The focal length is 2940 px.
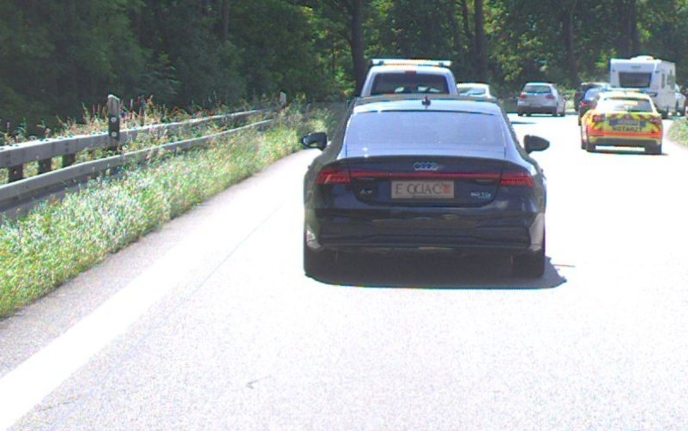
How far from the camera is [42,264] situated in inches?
788

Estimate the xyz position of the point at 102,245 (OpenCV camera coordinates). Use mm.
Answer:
(-1903, 235, 23307)

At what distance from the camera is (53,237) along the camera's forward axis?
2186cm

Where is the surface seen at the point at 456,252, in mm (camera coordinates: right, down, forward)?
(818, 267, 21335)

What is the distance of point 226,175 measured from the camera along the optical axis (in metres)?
35.7

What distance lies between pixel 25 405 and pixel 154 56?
56.7m

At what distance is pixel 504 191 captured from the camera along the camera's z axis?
844 inches

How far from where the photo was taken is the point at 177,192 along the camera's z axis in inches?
1143

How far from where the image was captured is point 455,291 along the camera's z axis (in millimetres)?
21609

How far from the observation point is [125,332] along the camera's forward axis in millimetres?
17915

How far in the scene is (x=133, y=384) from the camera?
14939 mm

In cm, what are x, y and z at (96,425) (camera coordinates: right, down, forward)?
(-111, 93, 1328)

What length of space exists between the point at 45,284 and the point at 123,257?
498 centimetres

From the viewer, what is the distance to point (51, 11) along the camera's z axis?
72.9m
